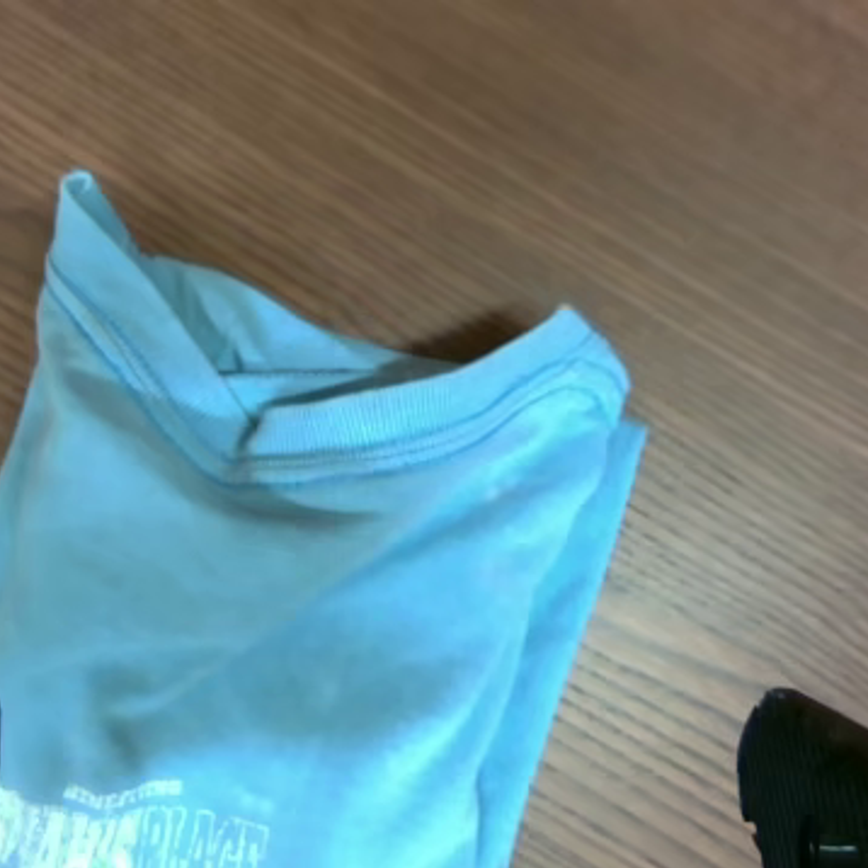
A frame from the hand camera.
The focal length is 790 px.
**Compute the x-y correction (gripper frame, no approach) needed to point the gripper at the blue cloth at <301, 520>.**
2 centimetres to the left and 4 centimetres down

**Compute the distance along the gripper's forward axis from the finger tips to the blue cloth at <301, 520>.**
12 centimetres

